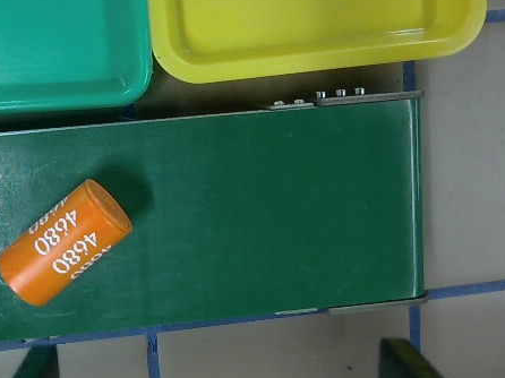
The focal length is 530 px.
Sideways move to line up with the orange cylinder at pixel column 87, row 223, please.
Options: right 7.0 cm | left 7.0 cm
left 7.0 cm

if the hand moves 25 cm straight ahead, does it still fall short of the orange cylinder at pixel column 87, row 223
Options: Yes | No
No

